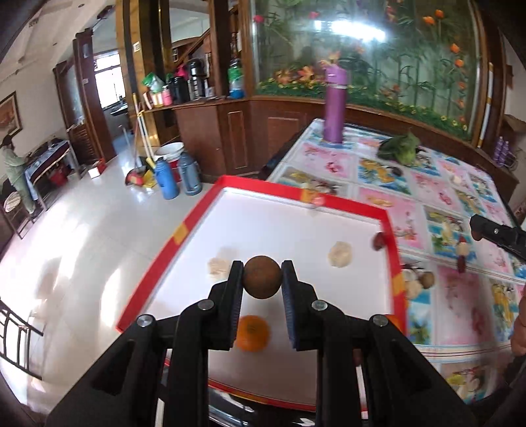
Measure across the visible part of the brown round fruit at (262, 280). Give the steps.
Actual span: about 2.5 cm
Endpoints: (262, 255), (262, 299)
Span in the image = 299 - 255 = 44 px
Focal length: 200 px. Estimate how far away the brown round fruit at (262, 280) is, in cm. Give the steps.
Depth = focal length * actual span / span in the image = 200 * 2.5 / 44 = 11.4 cm
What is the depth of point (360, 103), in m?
1.097
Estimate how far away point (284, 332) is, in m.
0.164
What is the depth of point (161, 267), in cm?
20.1
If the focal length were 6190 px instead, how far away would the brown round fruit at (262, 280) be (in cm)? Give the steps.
Depth = focal length * actual span / span in the image = 6190 * 2.5 / 44 = 351.7 cm
